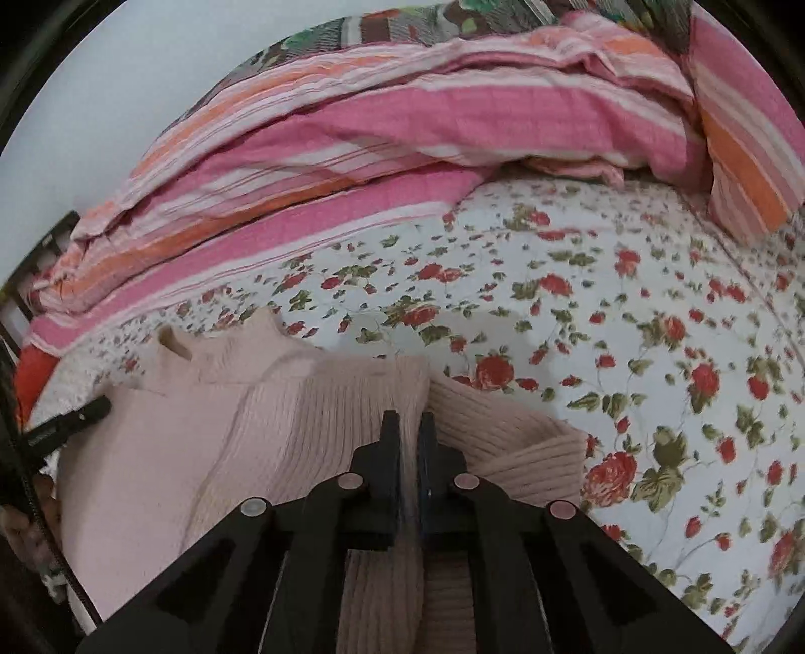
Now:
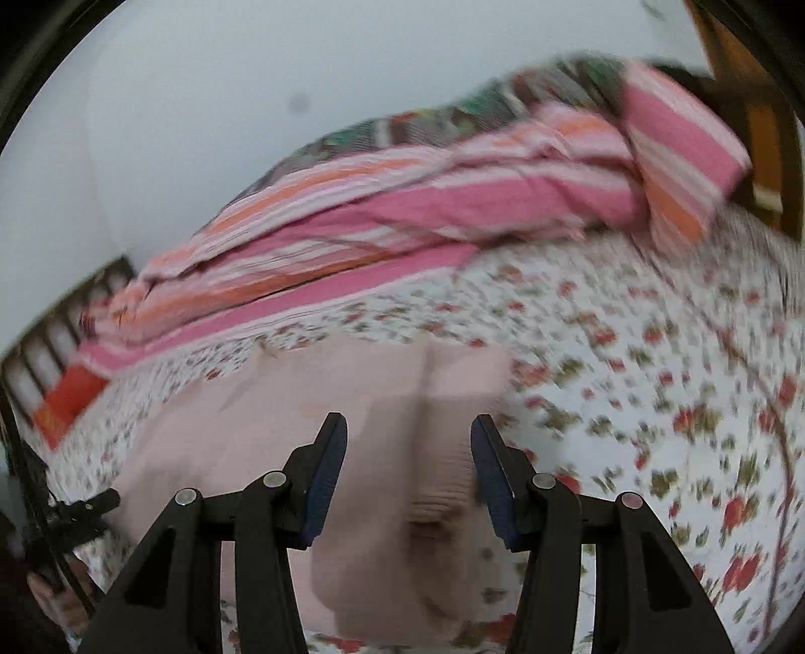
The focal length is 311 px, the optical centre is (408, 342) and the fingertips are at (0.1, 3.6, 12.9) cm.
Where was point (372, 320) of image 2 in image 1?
[318, 288]
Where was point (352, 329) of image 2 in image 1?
[288, 304]
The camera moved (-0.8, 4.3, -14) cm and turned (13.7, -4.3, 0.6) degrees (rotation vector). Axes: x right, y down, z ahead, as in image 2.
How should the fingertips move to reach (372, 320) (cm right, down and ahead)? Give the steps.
Match in image 1: (318, 288)
Lens distortion: small
With the camera's turn undone = (318, 288) rotated by (-13.7, 4.3, -0.6) degrees = (344, 364)
Shift in y = 364 − 320 = 44 px
Pixels from centre = 364 − 342 = 22 px
Depth = (focal length × move down − pixels from centre × move ahead) / shift = (311 × 4.3 − 22 × (-14)) / 44 = (1337.3 − (-308)) / 44 = 1645.3 / 44 = 37.4 cm
Right of the camera = (x − centre x) × depth / focal length = (372 − 408) × 37.4 / 311 = -4.3 cm
Down from the camera = (y − centre y) × depth / focal length = (320 − 342) × 37.4 / 311 = -2.6 cm
Offset = (right, down, depth) − fingertips = (-4.3, -2.6, 37.4) − (0.1, 3.6, 12.9) = (-4.4, -6.2, 24.5) cm
If I closed now, would that point be between the fingertips? no
